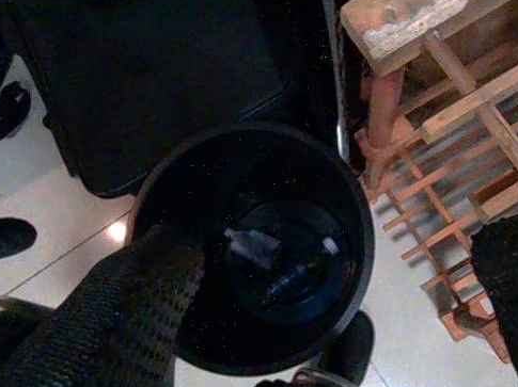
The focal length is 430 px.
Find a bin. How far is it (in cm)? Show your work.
Pixel: (363, 220)
Edges: (209, 131), (307, 359)
Span in pixels = sqrt((307 - 209)^2 + (359 - 131)^2) = 248 px
True span: about 22.9 cm
Depth = focal length * true span / span in pixels = 430 * 22.9 / 248 = 39.7 cm
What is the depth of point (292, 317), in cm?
57.3
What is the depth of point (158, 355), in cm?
7.8
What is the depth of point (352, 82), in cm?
33.5
